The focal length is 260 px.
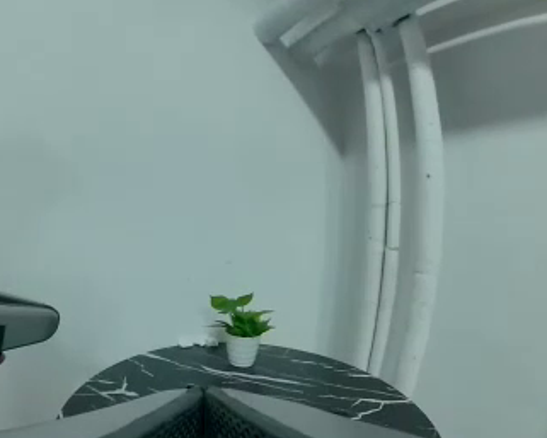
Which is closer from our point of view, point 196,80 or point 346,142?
point 196,80

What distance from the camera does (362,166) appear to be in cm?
123.1

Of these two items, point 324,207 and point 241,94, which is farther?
point 324,207

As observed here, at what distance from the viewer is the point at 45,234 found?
1.679ft

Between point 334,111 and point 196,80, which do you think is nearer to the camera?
point 196,80

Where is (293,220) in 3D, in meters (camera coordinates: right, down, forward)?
(0.085, 0.006, 1.089)

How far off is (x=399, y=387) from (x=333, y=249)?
2.176 ft

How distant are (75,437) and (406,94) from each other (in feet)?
3.849

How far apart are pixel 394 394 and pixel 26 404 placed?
1033 mm

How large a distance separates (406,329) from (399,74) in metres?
0.908

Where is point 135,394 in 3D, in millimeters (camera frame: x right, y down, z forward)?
(-285, 377, 417)

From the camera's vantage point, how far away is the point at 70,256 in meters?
0.552

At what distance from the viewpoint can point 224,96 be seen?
91.1cm

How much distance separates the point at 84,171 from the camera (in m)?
0.596

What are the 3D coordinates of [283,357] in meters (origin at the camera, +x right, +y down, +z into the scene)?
(0.048, 0.431, 0.752)

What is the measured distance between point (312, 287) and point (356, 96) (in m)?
0.949

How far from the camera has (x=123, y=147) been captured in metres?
0.673

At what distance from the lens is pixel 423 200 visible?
0.807 metres

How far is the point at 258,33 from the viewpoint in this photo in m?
1.036

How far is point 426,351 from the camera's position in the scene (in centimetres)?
75.9

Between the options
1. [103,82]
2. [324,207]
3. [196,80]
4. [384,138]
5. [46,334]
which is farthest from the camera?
[324,207]

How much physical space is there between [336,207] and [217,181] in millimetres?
640

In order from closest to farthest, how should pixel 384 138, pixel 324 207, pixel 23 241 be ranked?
pixel 23 241 < pixel 384 138 < pixel 324 207
